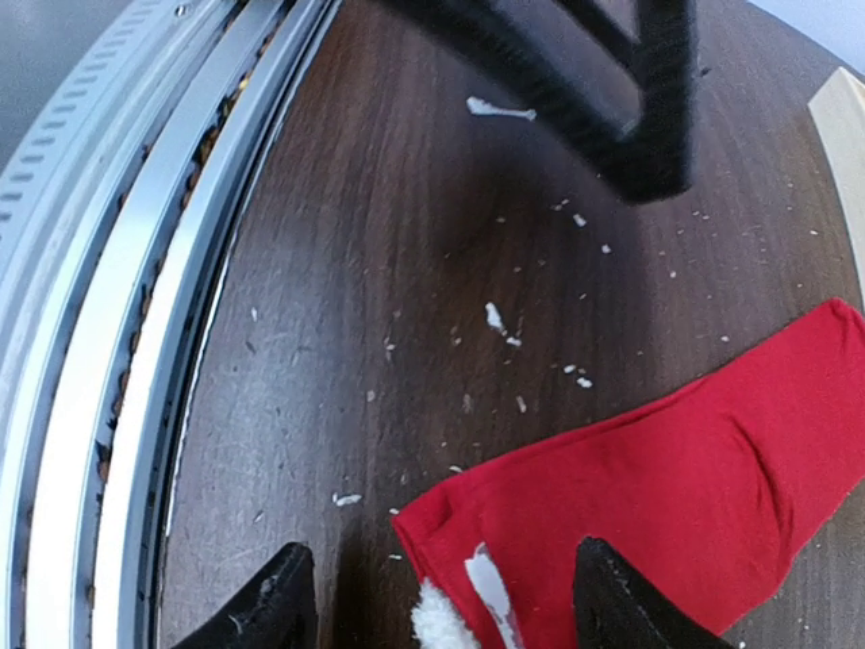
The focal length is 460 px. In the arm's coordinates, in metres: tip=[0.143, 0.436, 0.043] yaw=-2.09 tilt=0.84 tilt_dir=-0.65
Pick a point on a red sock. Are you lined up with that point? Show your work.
Red sock: pixel (710, 483)
Spot straight below the gripper: (439, 564)
Gap right in the image ≈ 0.093 m
Gap up in the image ≈ 0.015 m
Image right, in the arm's axes = (cos(yaw), sin(yaw)) = (cos(-2.09), sin(-2.09)) = (-0.496, -0.868)
Image up, in the arm's axes = (-sin(yaw), cos(yaw)) = (0.868, -0.496)
Move = gap right × image right + gap up × image up = 0.093 × (-0.496, -0.868) + 0.015 × (0.868, -0.496) = (-0.033, -0.088) m
Goal = tip + move = (0.143, 0.436) + (-0.033, -0.088) = (0.110, 0.348) m
Length of the move = √((-0.033)² + (-0.088)²) = 0.094 m
Lined up (within 0.02 m)? 0.094 ≥ 0.02, so no
